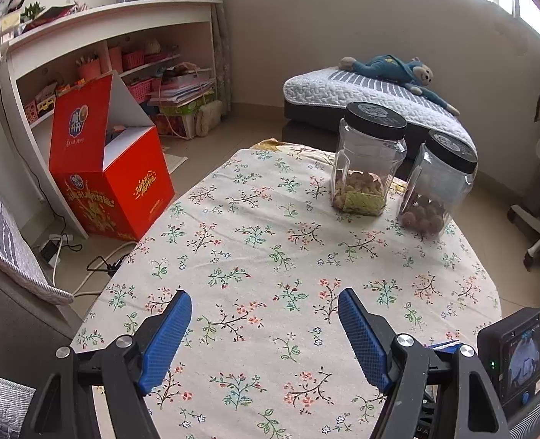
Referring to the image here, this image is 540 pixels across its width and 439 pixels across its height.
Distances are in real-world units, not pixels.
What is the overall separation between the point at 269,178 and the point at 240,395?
1.152ft

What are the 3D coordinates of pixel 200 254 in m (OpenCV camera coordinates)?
(-0.097, 0.048, 0.317)

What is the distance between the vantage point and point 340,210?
378 mm

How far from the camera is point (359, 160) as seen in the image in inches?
12.11

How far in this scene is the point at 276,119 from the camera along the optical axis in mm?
1256

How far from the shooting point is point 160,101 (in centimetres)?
93.8

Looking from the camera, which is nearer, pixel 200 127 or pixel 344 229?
pixel 344 229

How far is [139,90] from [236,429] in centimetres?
128.8

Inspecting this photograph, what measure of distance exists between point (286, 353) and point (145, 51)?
1.322m

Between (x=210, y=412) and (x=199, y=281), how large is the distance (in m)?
0.164

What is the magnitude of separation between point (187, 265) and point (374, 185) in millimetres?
294

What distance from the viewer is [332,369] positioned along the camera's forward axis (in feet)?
0.689

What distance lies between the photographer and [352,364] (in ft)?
0.693

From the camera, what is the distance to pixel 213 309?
26.0 cm

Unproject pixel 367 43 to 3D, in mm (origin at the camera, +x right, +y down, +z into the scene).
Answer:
(452, -825, 798)

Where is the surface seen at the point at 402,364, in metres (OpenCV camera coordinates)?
(0.045, 0.048, 0.059)

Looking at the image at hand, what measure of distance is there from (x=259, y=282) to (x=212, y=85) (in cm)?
114.6

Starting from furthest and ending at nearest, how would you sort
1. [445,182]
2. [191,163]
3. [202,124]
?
[202,124]
[191,163]
[445,182]

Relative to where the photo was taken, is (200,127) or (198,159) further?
(200,127)

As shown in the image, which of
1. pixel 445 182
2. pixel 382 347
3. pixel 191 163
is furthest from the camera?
pixel 191 163

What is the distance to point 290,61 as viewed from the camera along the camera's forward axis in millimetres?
1010

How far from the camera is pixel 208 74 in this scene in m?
1.057
